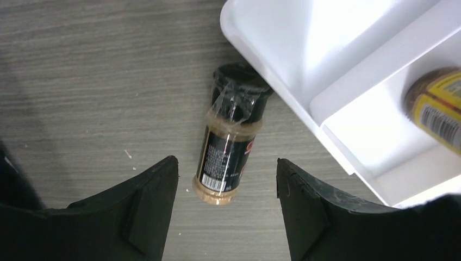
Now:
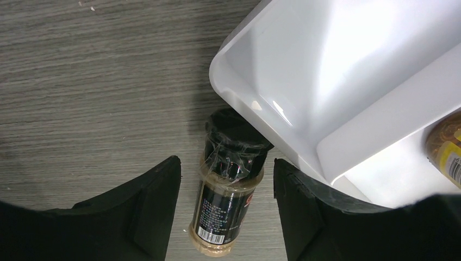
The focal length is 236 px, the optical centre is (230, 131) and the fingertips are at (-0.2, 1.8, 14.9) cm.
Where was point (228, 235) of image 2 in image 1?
[230, 182]
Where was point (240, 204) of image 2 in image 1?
[241, 150]
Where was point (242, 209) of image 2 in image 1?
[243, 156]
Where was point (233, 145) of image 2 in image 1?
[237, 87]
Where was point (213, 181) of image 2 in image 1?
[218, 126]
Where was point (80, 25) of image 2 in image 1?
out of view
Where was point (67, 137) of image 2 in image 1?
[85, 94]
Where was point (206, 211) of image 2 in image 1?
[211, 156]
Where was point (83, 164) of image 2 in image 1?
[98, 121]
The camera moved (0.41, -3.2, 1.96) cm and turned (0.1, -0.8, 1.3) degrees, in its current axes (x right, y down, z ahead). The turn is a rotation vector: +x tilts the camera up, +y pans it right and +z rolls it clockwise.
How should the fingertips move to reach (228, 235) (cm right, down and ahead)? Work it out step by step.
Same point in image 1: (230, 182)
Lens distortion: small
With the camera's turn undone = (230, 182) rotated by (-0.1, 0.8, -1.3) degrees = (234, 182)
Disparity in y = 182 - 235 = -53 px
Pixels from centre = 182 - 131 = 51 px
Depth = (focal length × move down - pixels from centre × move ahead) / disparity = (236 × (-3.2) - 51 × 1.96) / (-53) = (-755.2 - 99.96) / (-53) = -855.16 / (-53) = 16.1 cm
Right of the camera = (x - centre x) × depth / focal length = (228 - 230) × 16.1 / 236 = -0.1 cm
Down from the camera = (y - centre y) × depth / focal length = (235 - 131) × 16.1 / 236 = 7.1 cm
Offset = (right, down, depth) - fingertips = (-0.1, 7.1, 16.1) - (-0.2, 1.8, 14.9) = (0.1, 5.3, 1.2) cm
Between the fingers? no
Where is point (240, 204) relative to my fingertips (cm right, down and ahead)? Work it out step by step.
Same point in image 1: (241, 150)
Lens distortion: small
With the camera's turn undone = (241, 150) rotated by (-0.1, 0.8, -1.3) degrees = (245, 150)
Disparity in y = 150 - 204 = -54 px
Pixels from centre = 150 - 131 = 19 px
Depth = (focal length × move down - pixels from centre × move ahead) / disparity = (236 × (-3.2) - 19 × 1.96) / (-54) = (-755.2 - 37.24) / (-54) = -792.44 / (-54) = 14.7 cm
Right of the camera = (x - centre x) × depth / focal length = (240 - 230) × 14.7 / 236 = 0.6 cm
Down from the camera = (y - centre y) × depth / focal length = (204 - 131) × 14.7 / 236 = 4.5 cm
Offset = (right, down, depth) - fingertips = (0.6, 4.5, 14.7) - (-0.2, 1.8, 14.9) = (0.8, 2.7, -0.2) cm
Between the fingers? maybe
